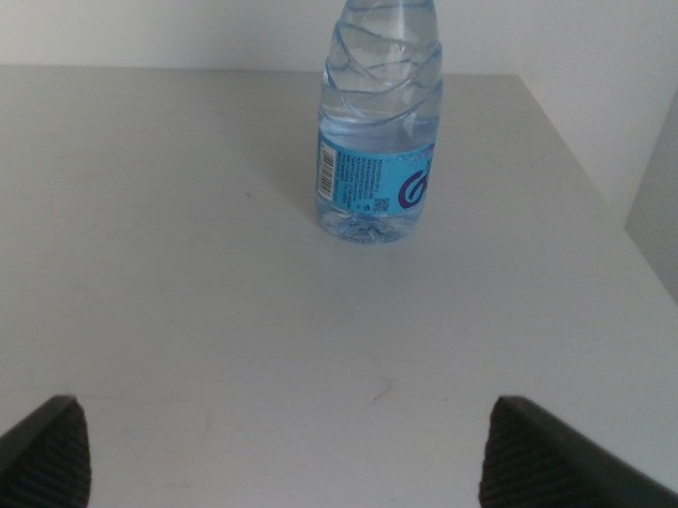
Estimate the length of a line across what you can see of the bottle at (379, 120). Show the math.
Actual span: about 6.4 cm
Endpoints: (319, 116), (439, 124)
Apparent span = sqrt((439 - 319)^2 + (124 - 116)^2) = 120 px
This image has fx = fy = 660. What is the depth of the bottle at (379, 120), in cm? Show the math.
Depth = focal length * actual span / apparent span = 660 * 6.4 / 120 = 35.2 cm
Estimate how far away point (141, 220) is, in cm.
41.9
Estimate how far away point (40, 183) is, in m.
0.452
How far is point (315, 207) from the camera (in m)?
0.433
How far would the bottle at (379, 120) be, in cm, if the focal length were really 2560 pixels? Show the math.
Depth = focal length * actual span / apparent span = 2560 * 6.4 / 120 = 136.5 cm
